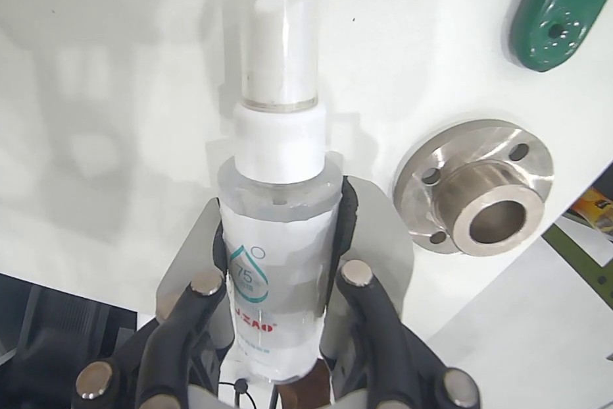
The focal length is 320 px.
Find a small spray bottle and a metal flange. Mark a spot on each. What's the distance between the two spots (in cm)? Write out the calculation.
Small spray bottle: pixel (278, 188), depth ~ 9.1 cm
Metal flange: pixel (473, 190), depth ~ 10.0 cm
Difference across the image ~ 6.3 cm
Depth difference = 10.0 - 9.1 = 0.9 cm
Distance = sqrt(difference across the image**2 + depth difference**2) = sqrt(6.3**2 + 0.9**2) = 6.4 cm
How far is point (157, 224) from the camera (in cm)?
13.8
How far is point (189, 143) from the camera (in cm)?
11.6
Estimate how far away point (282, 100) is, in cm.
8.1
